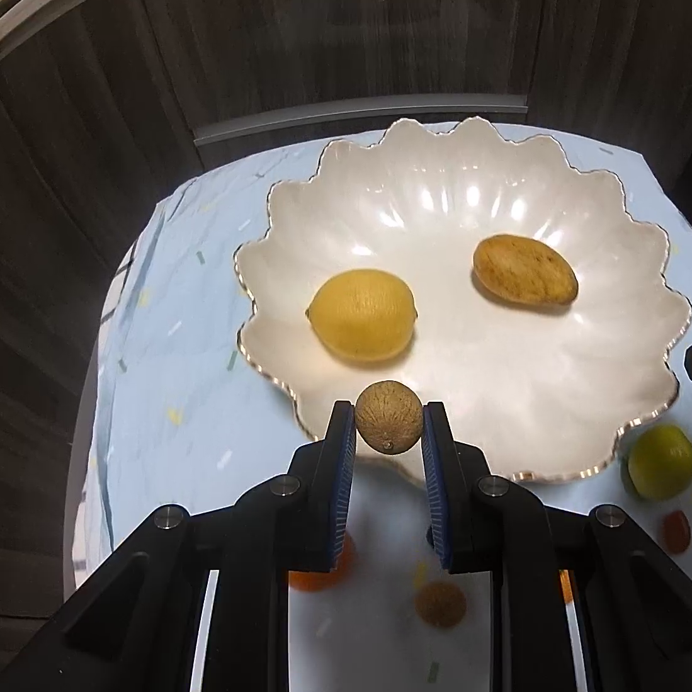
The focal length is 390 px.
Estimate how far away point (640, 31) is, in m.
0.41
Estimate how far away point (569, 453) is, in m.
0.17
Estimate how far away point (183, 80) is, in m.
0.47
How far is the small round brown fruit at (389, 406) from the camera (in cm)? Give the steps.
Actual size ≈ 2.3 cm
Edges: (389, 380), (389, 455)
Size in pixels = 455 − 380 = 75 px
Depth = focal length × actual size ÷ size in pixels = 390 × 2.3 ÷ 75 = 12.0 cm
